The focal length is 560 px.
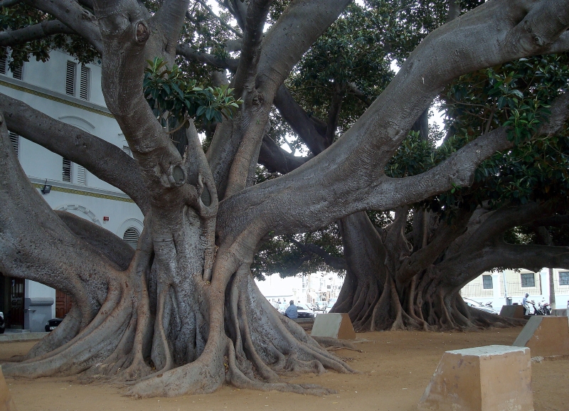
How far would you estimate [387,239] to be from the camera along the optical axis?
1345 cm

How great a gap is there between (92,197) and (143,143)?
485 inches

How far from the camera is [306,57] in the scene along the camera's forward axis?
11836 millimetres

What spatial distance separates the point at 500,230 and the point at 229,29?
7843 mm

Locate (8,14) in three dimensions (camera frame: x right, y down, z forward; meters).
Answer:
(-4.63, -3.21, 9.37)

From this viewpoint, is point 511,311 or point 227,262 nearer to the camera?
point 227,262

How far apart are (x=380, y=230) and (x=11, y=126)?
9694mm

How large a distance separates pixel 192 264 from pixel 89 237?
2.03 m

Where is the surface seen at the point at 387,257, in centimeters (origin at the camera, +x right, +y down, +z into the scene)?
(242, 123, 1312)

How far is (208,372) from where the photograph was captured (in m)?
5.89

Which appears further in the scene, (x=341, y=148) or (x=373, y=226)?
(x=373, y=226)

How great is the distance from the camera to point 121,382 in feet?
19.4

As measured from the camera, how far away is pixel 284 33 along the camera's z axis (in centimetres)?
873

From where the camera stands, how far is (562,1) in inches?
214

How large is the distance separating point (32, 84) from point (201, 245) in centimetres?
1107

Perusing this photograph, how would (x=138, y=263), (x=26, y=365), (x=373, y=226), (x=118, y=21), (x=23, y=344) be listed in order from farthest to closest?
1. (x=373, y=226)
2. (x=23, y=344)
3. (x=138, y=263)
4. (x=26, y=365)
5. (x=118, y=21)

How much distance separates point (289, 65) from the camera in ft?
29.3

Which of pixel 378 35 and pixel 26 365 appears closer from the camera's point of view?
pixel 26 365

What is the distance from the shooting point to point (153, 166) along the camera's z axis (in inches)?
227

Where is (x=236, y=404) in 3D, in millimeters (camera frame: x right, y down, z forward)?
(-445, 1841, 5160)

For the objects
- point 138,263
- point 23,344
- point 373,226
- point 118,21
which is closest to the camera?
point 118,21

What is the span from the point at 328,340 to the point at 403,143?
11.5 ft

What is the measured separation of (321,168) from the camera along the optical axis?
23.8 feet
